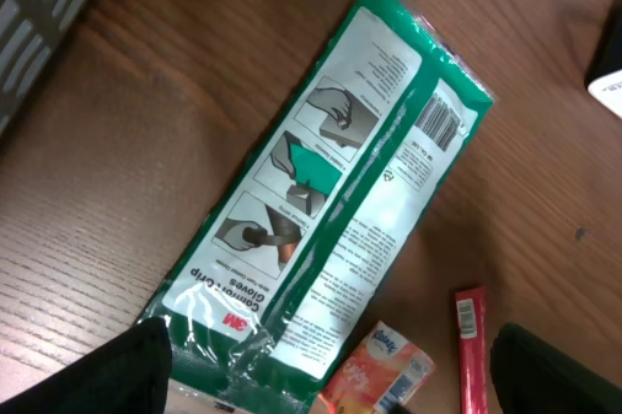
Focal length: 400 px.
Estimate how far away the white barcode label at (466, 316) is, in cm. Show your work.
Real size ~ 3.3 cm
Opposite edges: (464, 300), (469, 338)
Size in pixels = sqrt((469 - 464)**2 + (338 - 300)**2) = 38 px
Depth = focal length * real size / size in pixels = 400 * 3.3 / 38 = 34.7 cm
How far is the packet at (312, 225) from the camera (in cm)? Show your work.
Real size ~ 30.0 cm
Opposite edges: (205, 393), (433, 38)
Size in pixels = sqrt((433 - 205)**2 + (393 - 38)**2) = 422 px
Depth = focal length * real size / size in pixels = 400 * 30.0 / 422 = 28.4 cm
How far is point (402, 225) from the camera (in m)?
0.305
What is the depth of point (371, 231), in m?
0.294
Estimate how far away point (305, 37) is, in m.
0.276
